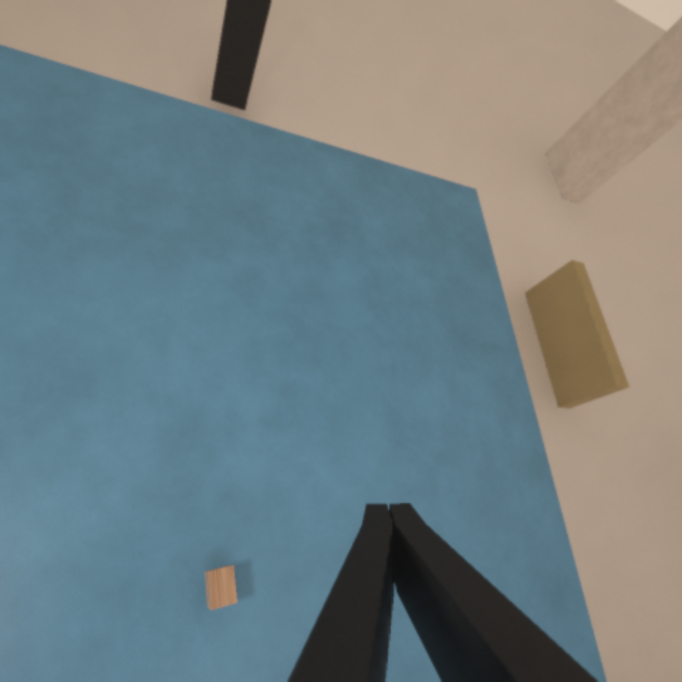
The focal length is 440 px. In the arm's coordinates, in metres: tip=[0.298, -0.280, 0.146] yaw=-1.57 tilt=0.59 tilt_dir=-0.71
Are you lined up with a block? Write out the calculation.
Block: at (220, 587)
Going straight down, the gripper lands at: (244, 550)
Offset right in the image ≈ -0.018 m
Offset up in the image ≈ -0.022 m
Image right, in the arm's axes = (cos(yaw), sin(yaw)) = (cos(-1.57), sin(-1.57)) = (0.001, -1.000)
Image up, in the arm's axes = (-sin(yaw), cos(yaw)) = (1.000, 0.001)
Move = offset right × image right + offset up × image up = -0.018 × (0.001, -1.000) + (-0.022) × (1.000, 0.001) = (-0.022, 0.018) m
Target = tip + move = (0.298, -0.280) + (-0.022, 0.018) = (0.276, -0.262) m
Length of the move = √((-0.022)² + 0.018²) = 0.028 m
Lined up (within 0.02 m)? 0.028 ≥ 0.02, so no
